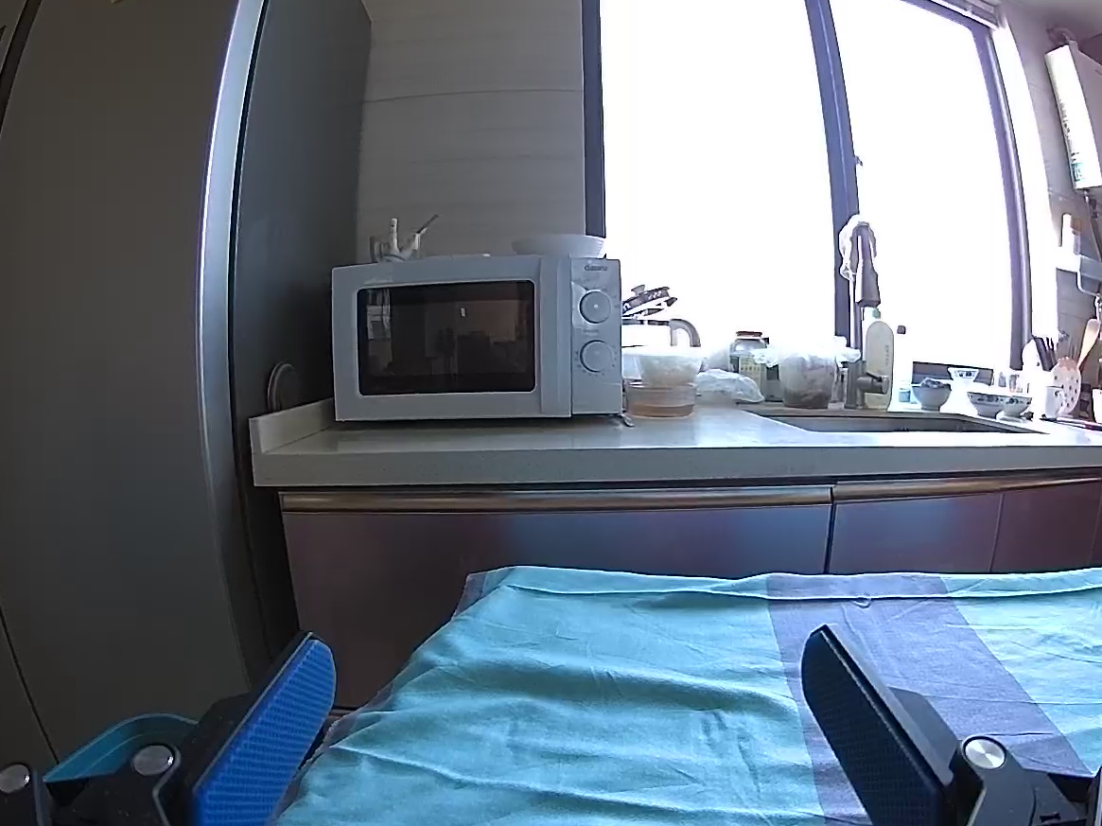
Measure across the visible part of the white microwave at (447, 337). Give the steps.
True size ≈ 44.4 cm
Edge pixels: (333, 339), (620, 334)
Size in pixels = sqrt((620 - 333)^2 + (339 - 334)^2) = 287 px
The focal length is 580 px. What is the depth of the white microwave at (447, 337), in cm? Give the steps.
Depth = focal length * true size / size in pixels = 580 * 44.4 / 287 = 89.7 cm
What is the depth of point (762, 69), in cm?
123.8
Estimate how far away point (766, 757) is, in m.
0.261
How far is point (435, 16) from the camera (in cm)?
104.0
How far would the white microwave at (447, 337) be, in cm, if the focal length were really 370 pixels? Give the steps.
Depth = focal length * true size / size in pixels = 370 * 44.4 / 287 = 57.2 cm
